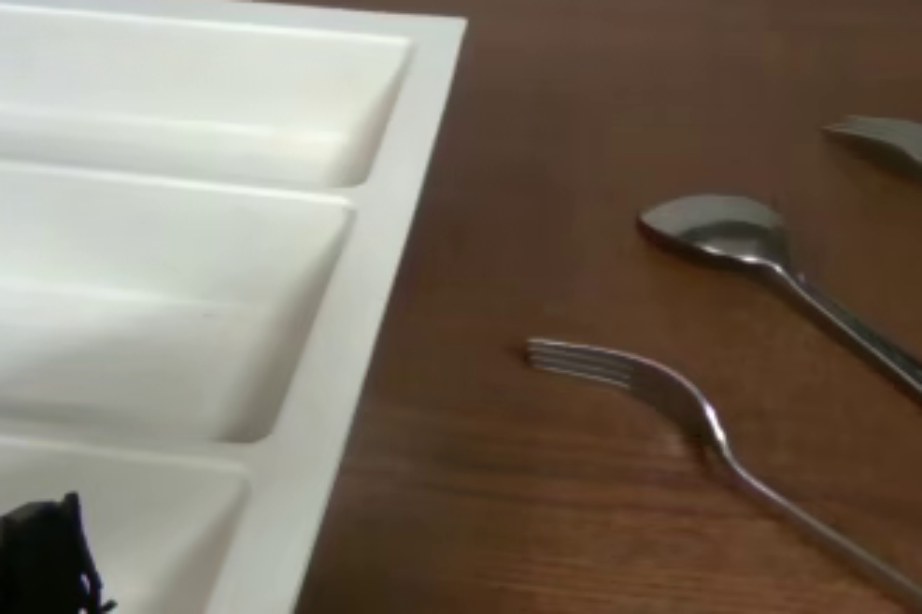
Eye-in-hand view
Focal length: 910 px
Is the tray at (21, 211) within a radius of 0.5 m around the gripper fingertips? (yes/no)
yes
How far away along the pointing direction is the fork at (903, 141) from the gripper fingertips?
0.310 m
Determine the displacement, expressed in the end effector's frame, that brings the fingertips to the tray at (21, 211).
left: 0.170 m, down: 0.055 m and forward: 0.209 m
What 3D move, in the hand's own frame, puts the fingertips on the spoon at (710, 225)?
right: 0.075 m, down: 0.079 m and forward: 0.251 m
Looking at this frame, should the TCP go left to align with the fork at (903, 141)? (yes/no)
no
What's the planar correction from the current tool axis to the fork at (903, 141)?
right: 0.171 m and down: 0.065 m
